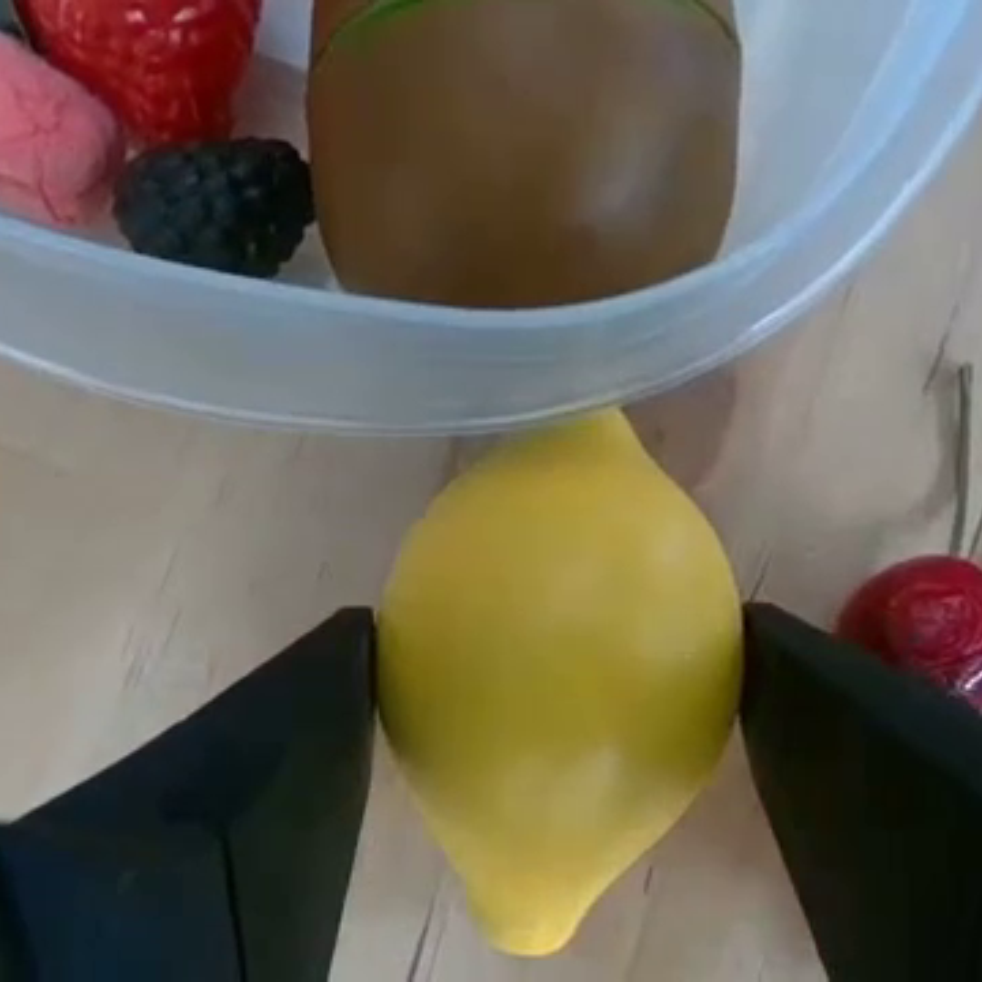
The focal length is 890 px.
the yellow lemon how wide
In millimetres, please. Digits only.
41
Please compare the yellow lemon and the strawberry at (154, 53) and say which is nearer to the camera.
yellow lemon
